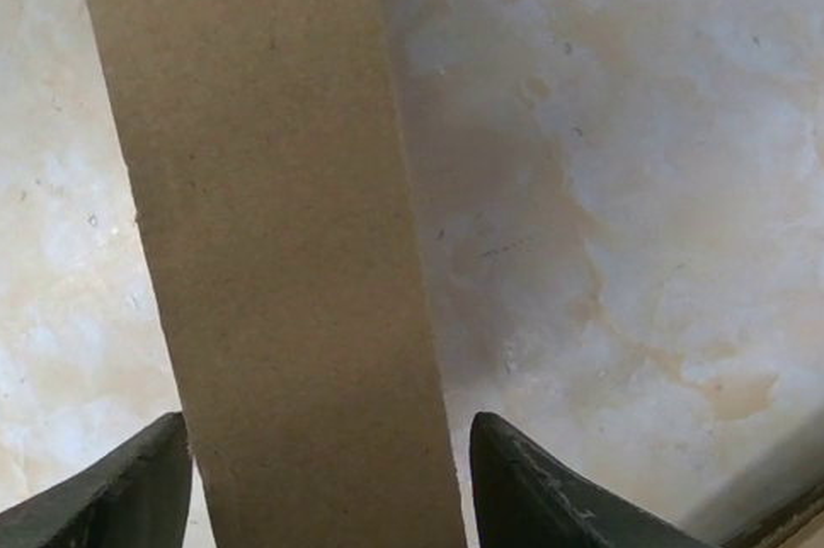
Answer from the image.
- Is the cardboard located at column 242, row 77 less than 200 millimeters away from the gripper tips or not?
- yes
